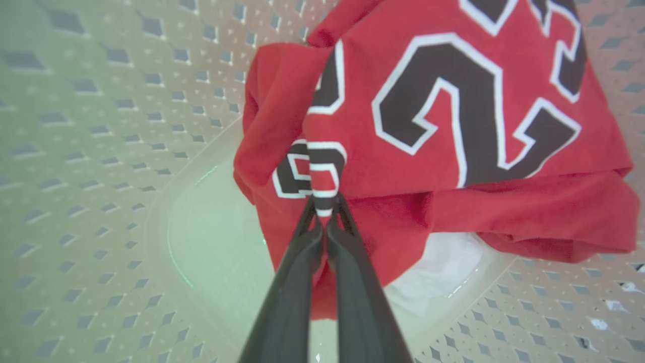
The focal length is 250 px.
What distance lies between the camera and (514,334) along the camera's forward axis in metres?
0.141

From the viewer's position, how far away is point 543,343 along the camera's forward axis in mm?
129

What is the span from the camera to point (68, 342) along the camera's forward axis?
0.092 metres

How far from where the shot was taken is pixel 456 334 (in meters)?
0.162

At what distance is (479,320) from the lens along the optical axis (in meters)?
0.160

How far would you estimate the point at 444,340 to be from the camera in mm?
164
